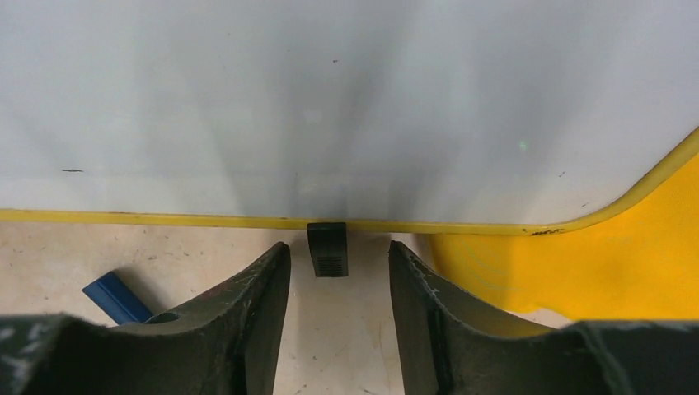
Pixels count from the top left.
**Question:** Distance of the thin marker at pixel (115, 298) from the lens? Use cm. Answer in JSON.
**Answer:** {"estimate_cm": 14.7}

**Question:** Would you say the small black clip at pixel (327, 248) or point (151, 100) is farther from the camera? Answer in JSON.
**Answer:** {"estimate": "small black clip at pixel (327, 248)"}

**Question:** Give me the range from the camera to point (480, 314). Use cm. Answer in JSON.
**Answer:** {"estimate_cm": 7.4}

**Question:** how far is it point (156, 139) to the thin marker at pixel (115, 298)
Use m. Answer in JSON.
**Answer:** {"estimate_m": 0.090}

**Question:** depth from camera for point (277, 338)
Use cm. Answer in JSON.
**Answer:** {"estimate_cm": 11.6}

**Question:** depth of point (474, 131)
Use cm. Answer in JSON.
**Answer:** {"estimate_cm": 8.9}

